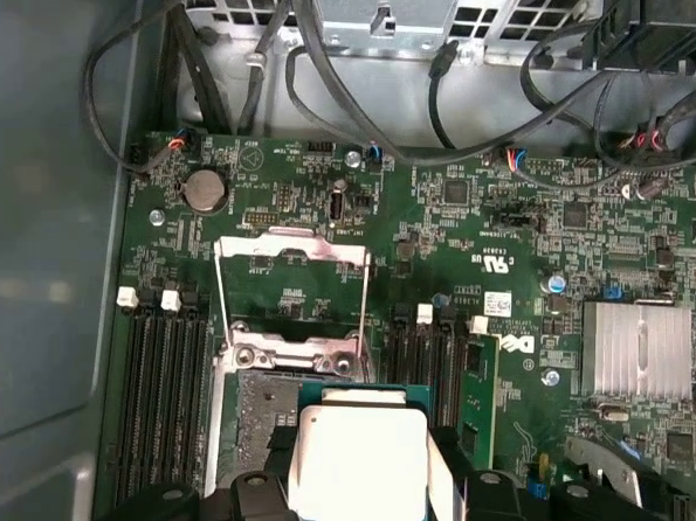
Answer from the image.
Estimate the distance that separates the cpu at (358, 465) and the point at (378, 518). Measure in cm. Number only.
2.0
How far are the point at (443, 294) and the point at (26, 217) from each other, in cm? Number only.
17.1
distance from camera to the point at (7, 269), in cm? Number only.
15.5
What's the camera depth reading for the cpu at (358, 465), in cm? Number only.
15.0
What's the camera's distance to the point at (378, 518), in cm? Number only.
15.2
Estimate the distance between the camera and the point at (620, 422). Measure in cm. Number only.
21.8
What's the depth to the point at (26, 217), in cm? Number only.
16.2
